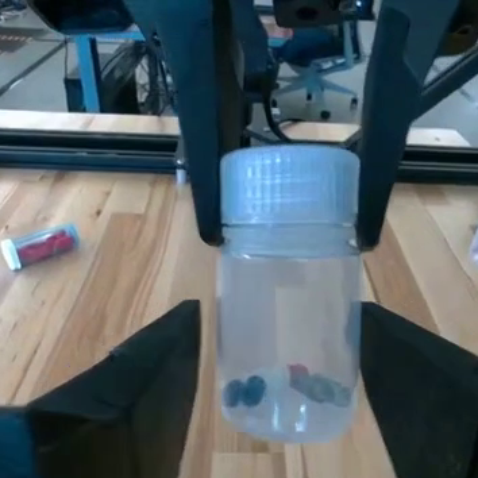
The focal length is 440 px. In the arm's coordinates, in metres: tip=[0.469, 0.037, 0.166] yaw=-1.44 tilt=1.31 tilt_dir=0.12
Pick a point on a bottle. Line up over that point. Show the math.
Bottle: pixel (290, 311)
Where the gripper would land: (286, 322)
Error right in the picture ≈ -0.001 m
Error up in the picture ≈ -0.011 m (measured parallel to the ground, though from here the point appears above the landing spot)
Picture right, in the arm's axes = (cos(yaw), sin(yaw)) = (cos(-1.44), sin(-1.44)) = (0.130, -0.991)
Picture up, in the arm's axes = (-sin(yaw), cos(yaw)) = (0.991, 0.130)
Move = error right × picture right + error up × picture up = -0.001 × (0.130, -0.991) + (-0.011) × (0.991, 0.130) = (-0.011, 0.000) m
Target = tip + move = (0.469, 0.037) + (-0.011, 0.000) = (0.458, 0.037) m
Length of the move = √((-0.011)² + 0.000²) = 0.011 m
Lined up before moving (within 0.02 m)? 0.011 < 0.02, so yes
